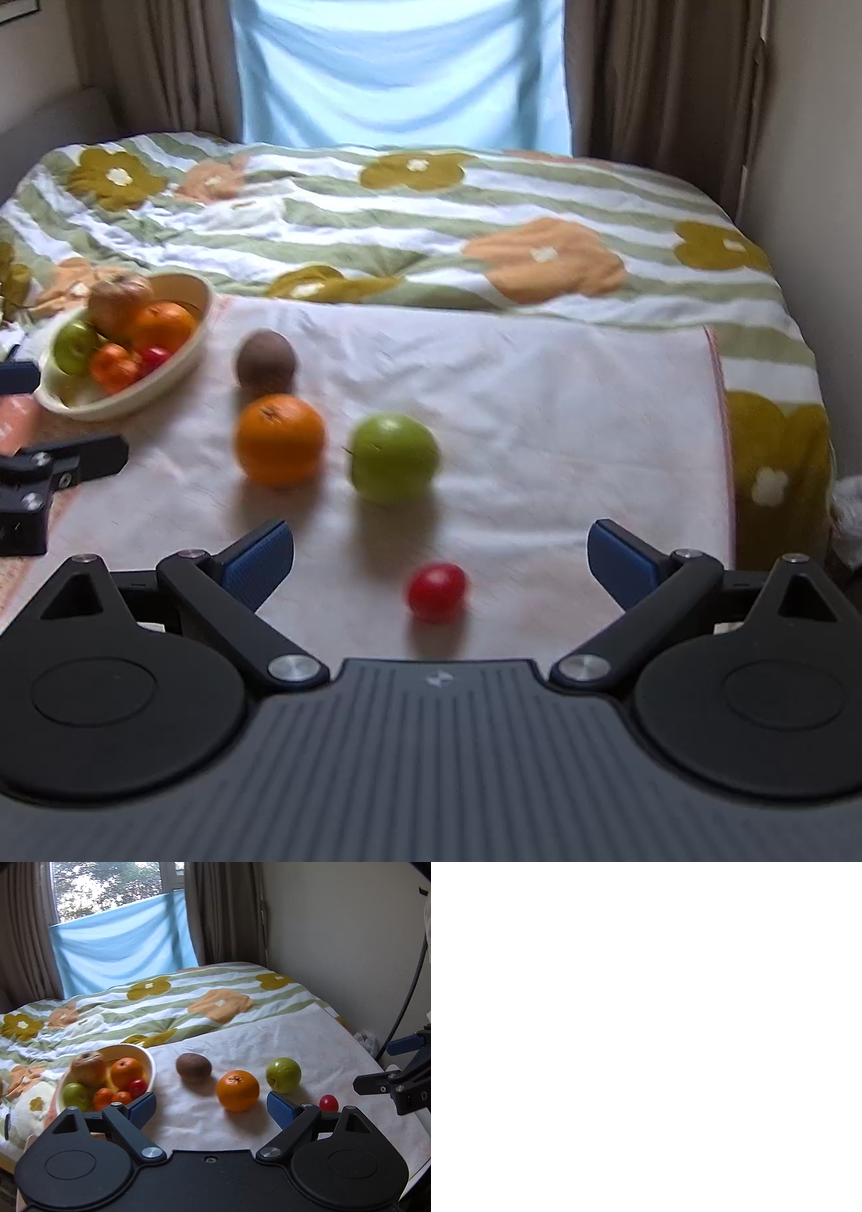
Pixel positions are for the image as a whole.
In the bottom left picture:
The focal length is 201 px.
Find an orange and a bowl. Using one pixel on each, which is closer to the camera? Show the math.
Orange: pixel (238, 1090), depth: about 25.8 cm
Bowl: pixel (151, 1062), depth: about 32.0 cm
Comparison: 25.8 < 32.0
Answer: orange
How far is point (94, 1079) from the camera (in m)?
0.29
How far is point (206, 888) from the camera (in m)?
1.06
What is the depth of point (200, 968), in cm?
125.5
